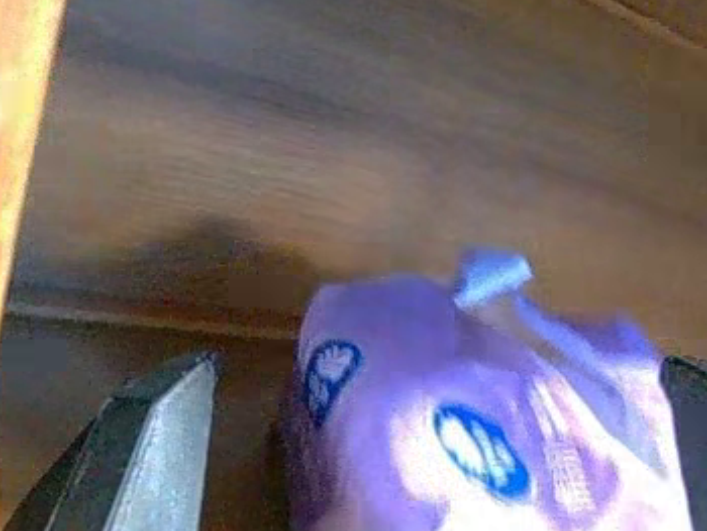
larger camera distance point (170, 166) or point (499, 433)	point (170, 166)
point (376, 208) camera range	29.0 centimeters
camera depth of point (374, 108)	27.3 centimeters
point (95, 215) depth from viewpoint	24.8 centimeters
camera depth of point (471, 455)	14.5 centimeters
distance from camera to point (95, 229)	25.0 centimeters
